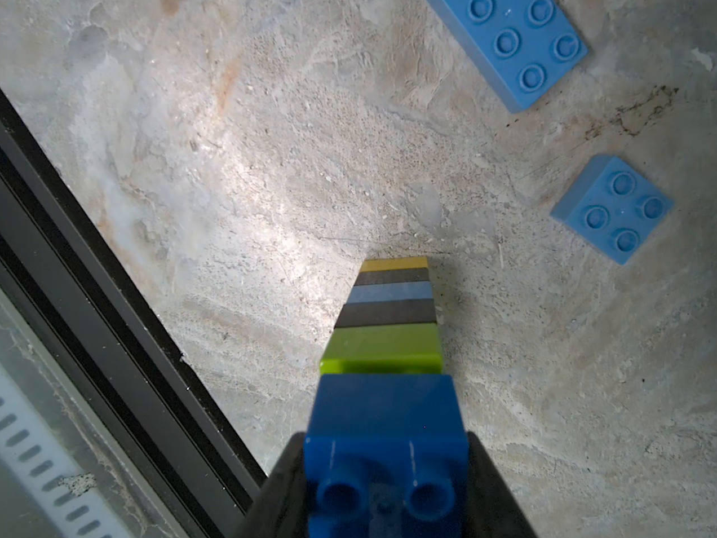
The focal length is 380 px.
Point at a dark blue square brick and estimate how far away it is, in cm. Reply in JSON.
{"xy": [385, 442], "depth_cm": 6.7}
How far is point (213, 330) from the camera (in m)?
0.20
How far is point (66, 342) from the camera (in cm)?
21.1
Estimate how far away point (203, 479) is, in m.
0.22
